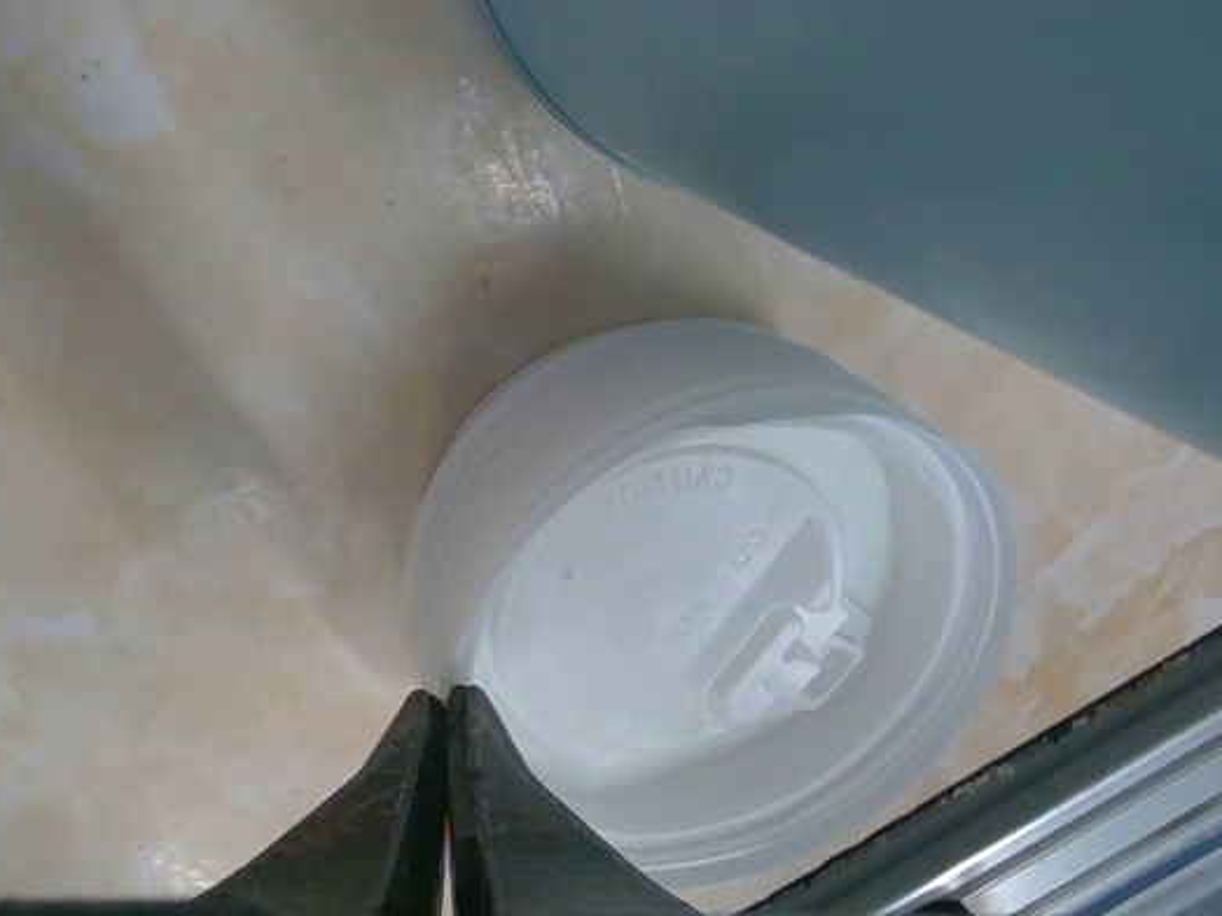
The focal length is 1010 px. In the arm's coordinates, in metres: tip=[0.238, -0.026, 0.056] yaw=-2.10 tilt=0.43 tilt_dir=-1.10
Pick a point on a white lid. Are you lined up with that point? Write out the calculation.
White lid: pixel (711, 566)
Where the gripper would land: (401, 582)
Offset right in the picture ≈ 0.041 m
Offset up in the picture ≈ 0.018 m
Picture right, in the arm's axes = (cos(yaw), sin(yaw)) = (cos(-2.10), sin(-2.10)) = (-0.505, -0.863)
Picture up, in the arm's axes = (-sin(yaw), cos(yaw)) = (0.863, -0.505)
Move = offset right * picture right + offset up * picture up = 0.041 * (-0.505, -0.863) + 0.018 * (0.863, -0.505) = (-0.005, -0.044) m
New position = tip + move = (0.238, -0.026) + (-0.005, -0.044) = (0.233, -0.070) m
Length of the move = sqrt((-0.005)^2 + (-0.044)^2) = 0.044 m
Lined up (within 0.02 m)? 0.044 >= 0.02, so no
